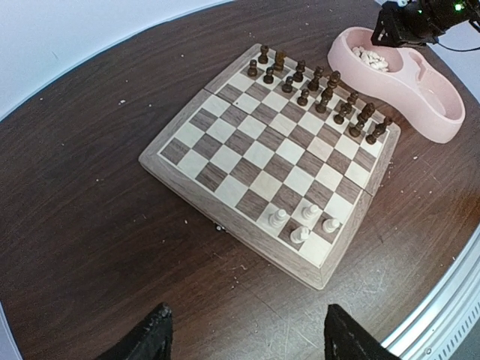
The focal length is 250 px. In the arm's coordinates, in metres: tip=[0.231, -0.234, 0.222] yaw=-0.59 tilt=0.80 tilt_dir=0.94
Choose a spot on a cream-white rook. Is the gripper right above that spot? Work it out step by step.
Cream-white rook: at (277, 219)
Going straight down, the gripper lands at: (241, 294)
Error right in the picture ≈ 0.042 m
Error up in the picture ≈ 0.087 m
Picture right, in the arm's axes = (cos(yaw), sin(yaw)) = (cos(-0.59), sin(-0.59)) = (0.831, -0.556)
Picture up, in the arm's axes = (-sin(yaw), cos(yaw)) = (0.556, 0.831)
Move = error right * picture right + error up * picture up = 0.042 * (0.831, -0.556) + 0.087 * (0.556, 0.831) = (0.083, 0.049) m
New position = tip + move = (0.231, -0.234) + (0.083, 0.049) = (0.314, -0.185) m
Distance to move = sqrt(0.083^2 + 0.049^2) = 0.096 m
Lined up (within 0.02 m)? 0.096 >= 0.02, so no
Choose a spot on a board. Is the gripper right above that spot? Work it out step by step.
Board: at (245, 154)
Going straight down, the gripper lands at: (241, 294)
Error right in the picture ≈ 0.003 m
Error up in the picture ≈ 0.173 m
Picture right, in the arm's axes = (cos(yaw), sin(yaw)) = (cos(-0.59), sin(-0.59)) = (0.831, -0.556)
Picture up, in the arm's axes = (-sin(yaw), cos(yaw)) = (0.556, 0.831)
Move = error right * picture right + error up * picture up = 0.003 * (0.831, -0.556) + 0.173 * (0.556, 0.831) = (0.099, 0.142) m
New position = tip + move = (0.231, -0.234) + (0.099, 0.142) = (0.330, -0.092) m
Distance to move = sqrt(0.099^2 + 0.142^2) = 0.173 m
Lined up (within 0.02 m)? 0.173 >= 0.02, so no
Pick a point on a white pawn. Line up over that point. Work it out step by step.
White pawn: at (301, 234)
Going straight down, the gripper lands at: (241, 294)
Error right in the picture ≈ 0.061 m
Error up in the picture ≈ 0.064 m
Picture right, in the arm's axes = (cos(yaw), sin(yaw)) = (cos(-0.59), sin(-0.59)) = (0.831, -0.556)
Picture up, in the arm's axes = (-sin(yaw), cos(yaw)) = (0.556, 0.831)
Move = error right * picture right + error up * picture up = 0.061 * (0.831, -0.556) + 0.064 * (0.556, 0.831) = (0.086, 0.019) m
New position = tip + move = (0.231, -0.234) + (0.086, 0.019) = (0.317, -0.215) m
Distance to move = sqrt(0.086^2 + 0.019^2) = 0.088 m
Lined up before moving (within 0.02 m)? 0.088 >= 0.02, so no
